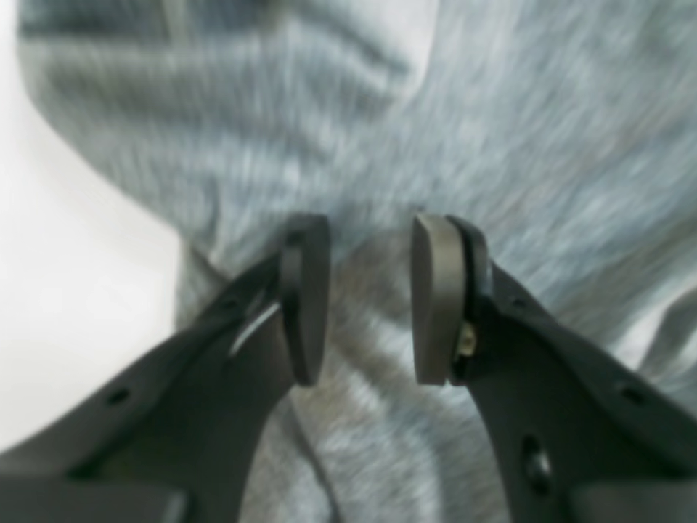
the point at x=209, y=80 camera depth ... 5 in
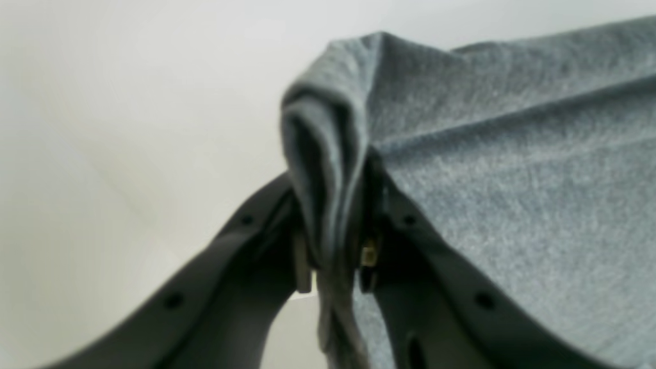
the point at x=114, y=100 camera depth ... 22 in
